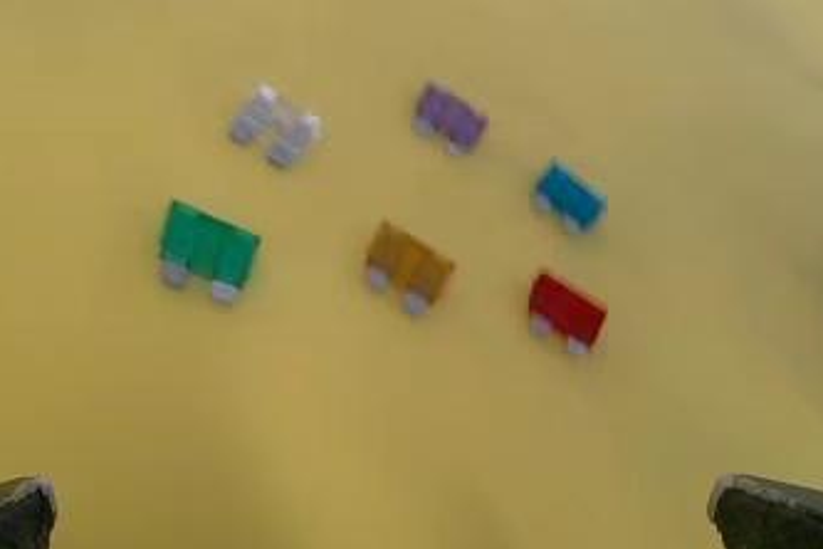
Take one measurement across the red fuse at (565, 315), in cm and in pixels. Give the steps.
Real size ≈ 1.9 cm
Endpoints: (530, 295), (599, 334)
Apparent size = √((599 − 530)² + (334 − 295)²) = 79 px
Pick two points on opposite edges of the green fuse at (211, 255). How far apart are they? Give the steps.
Real size ≈ 1.9 cm
Endpoints: (160, 237), (253, 270)
Apparent size = √((253 − 160)² + (270 − 237)²) = 99 px
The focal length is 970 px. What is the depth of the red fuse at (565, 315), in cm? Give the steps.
Depth = focal length × real size / apparent size = 970 × 1.9 / 79 = 23.3 cm
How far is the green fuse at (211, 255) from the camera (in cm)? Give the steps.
Depth = focal length × real size / apparent size = 970 × 1.9 / 99 = 18.6 cm
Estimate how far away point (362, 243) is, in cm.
21.6
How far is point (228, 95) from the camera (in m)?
0.232
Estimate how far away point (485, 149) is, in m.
0.260
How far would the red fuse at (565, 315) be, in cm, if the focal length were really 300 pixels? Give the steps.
Depth = focal length × real size / apparent size = 300 × 1.9 / 79 = 7.2 cm
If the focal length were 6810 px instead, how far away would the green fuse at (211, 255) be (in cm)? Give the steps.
Depth = focal length × real size / apparent size = 6810 × 1.9 / 99 = 130.7 cm
